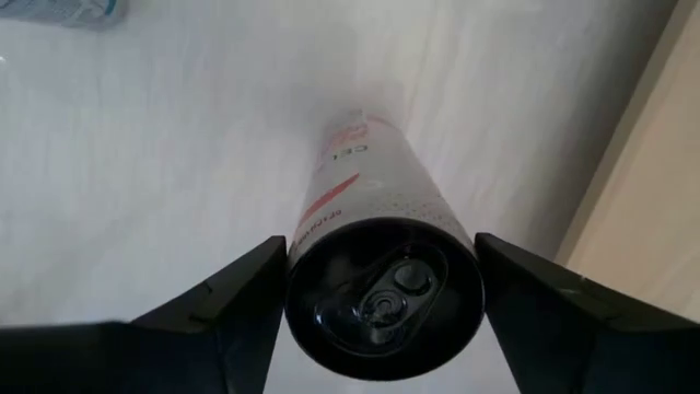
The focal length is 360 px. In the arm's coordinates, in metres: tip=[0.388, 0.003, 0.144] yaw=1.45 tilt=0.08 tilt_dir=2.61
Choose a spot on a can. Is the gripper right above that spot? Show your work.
Can: at (385, 301)
Spot straight below the gripper: (383, 256)
Offset right in the image ≈ -0.001 m
Offset up in the image ≈ -0.005 m
Image right, in the arm's axes = (cos(yaw), sin(yaw)) = (cos(1.45), sin(1.45)) = (0.121, 0.993)
Image up, in the arm's axes = (-sin(yaw), cos(yaw)) = (-0.993, 0.121)
Move = offset right × image right + offset up × image up = -0.001 × (0.121, 0.993) + (-0.005) × (-0.993, 0.121) = (0.005, -0.002) m
Goal = tip + move = (0.388, 0.003) + (0.005, -0.002) = (0.393, 0.001) m
Distance to move = √(0.005² + (-0.002)²) = 0.005 m
Lined up (within 0.02 m)? 0.005 < 0.02, so yes
